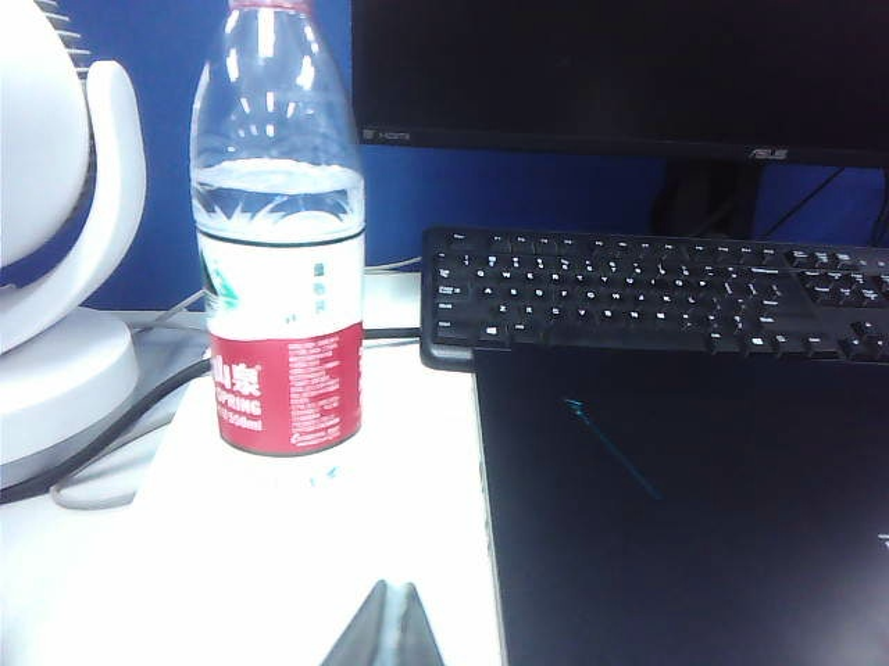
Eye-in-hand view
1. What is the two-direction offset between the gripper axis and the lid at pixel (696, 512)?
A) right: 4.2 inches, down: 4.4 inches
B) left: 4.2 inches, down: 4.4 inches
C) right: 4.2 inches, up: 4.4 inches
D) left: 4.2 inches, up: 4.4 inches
A) right: 4.2 inches, down: 4.4 inches
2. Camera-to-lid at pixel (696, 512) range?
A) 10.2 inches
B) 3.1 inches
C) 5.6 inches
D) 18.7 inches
A) 10.2 inches
